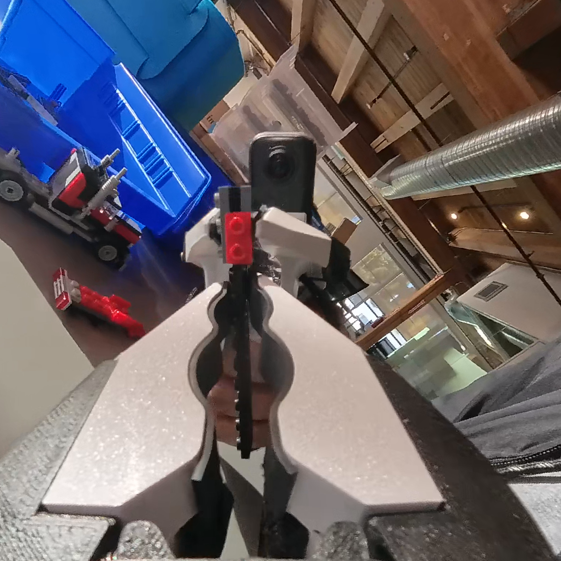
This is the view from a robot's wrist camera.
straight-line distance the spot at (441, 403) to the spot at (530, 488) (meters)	0.183
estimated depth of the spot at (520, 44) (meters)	3.467
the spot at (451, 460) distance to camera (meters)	0.071
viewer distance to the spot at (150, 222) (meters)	0.405
